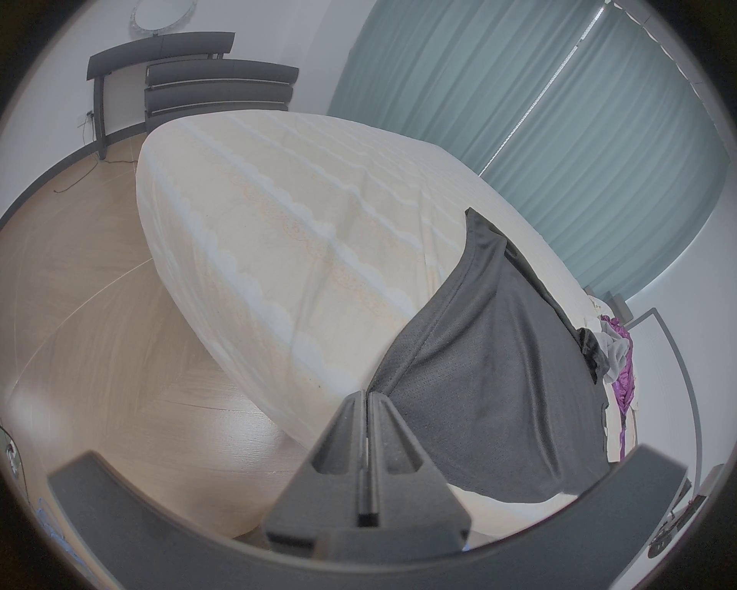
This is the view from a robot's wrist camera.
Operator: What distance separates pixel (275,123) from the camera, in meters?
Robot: Approximately 0.262 m
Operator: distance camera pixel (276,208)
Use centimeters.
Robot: Approximately 15.3 cm
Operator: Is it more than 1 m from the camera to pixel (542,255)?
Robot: No
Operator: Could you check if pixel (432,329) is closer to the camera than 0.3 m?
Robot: Yes
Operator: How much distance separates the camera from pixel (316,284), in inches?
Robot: Approximately 5.2 in
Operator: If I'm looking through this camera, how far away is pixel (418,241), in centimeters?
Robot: Approximately 20.8 cm
